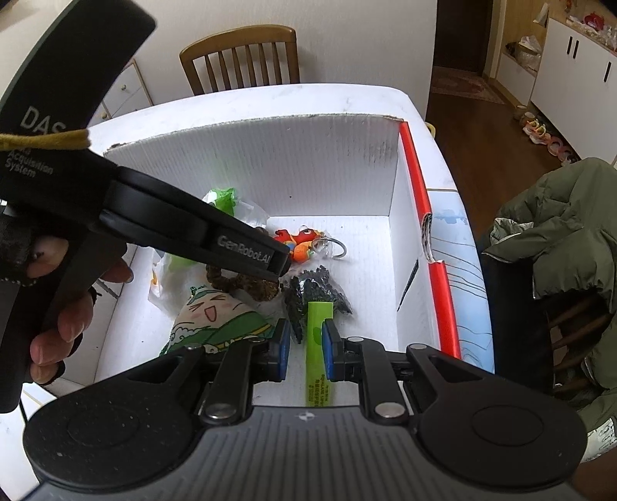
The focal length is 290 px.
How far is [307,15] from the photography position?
0.81 m

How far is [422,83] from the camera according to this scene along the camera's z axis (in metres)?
1.00

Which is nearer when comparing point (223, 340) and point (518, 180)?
point (223, 340)

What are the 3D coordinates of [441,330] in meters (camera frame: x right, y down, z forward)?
(0.057, 0.031, 0.109)

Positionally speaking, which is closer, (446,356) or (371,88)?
(446,356)

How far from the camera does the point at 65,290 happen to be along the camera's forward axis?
0.281ft

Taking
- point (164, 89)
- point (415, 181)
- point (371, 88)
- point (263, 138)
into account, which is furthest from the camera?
point (164, 89)

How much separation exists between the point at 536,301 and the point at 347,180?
21.68 inches

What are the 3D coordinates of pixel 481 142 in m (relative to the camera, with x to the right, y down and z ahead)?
(1.119, -0.734, 1.484)

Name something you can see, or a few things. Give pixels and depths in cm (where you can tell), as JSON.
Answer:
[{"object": "green tube", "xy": [319, 324]}, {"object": "cartoon snack bag", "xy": [216, 320], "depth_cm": 18.0}, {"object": "wooden chair", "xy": [243, 58], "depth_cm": 90.2}, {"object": "green jacket", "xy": [571, 224]}, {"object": "open white cardboard box", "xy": [278, 154], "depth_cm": 22.4}, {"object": "black packet", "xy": [316, 289], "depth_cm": 21.1}]

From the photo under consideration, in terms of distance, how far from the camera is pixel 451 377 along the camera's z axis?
0.07 metres

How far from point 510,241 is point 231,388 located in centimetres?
65.9

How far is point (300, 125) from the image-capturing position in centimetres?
20.0

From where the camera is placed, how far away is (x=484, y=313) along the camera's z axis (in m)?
0.21

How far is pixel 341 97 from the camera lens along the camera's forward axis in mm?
417

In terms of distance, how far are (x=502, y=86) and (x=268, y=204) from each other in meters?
2.85

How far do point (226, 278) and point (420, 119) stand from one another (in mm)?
353

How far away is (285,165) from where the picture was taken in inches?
9.14
